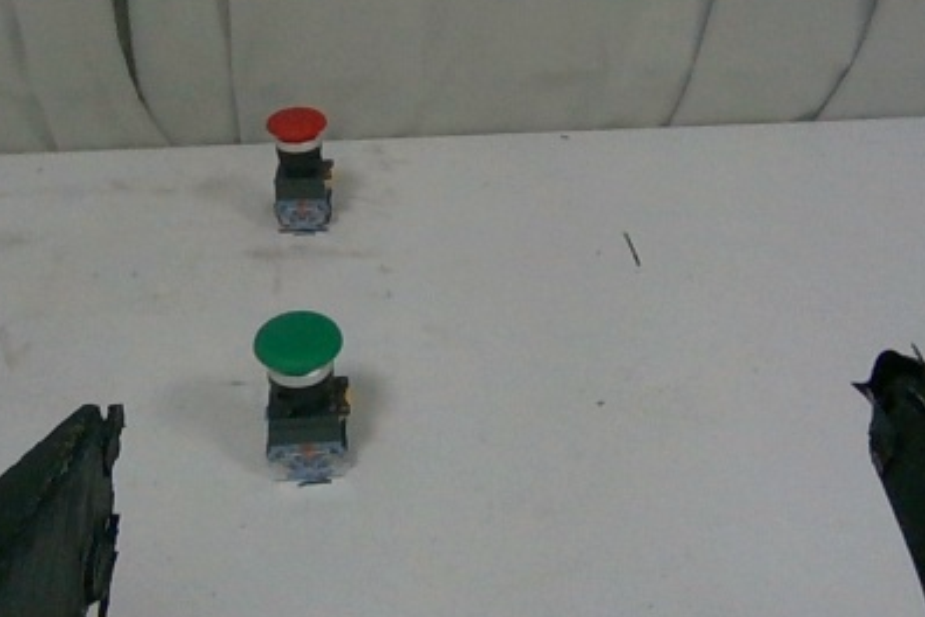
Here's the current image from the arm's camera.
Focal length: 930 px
From the hand's current position, the round cap at (x=295, y=342) is to the left.
Along the tool axis, the round cap at (x=295, y=342) sits beyond the tool tip by 240 mm.
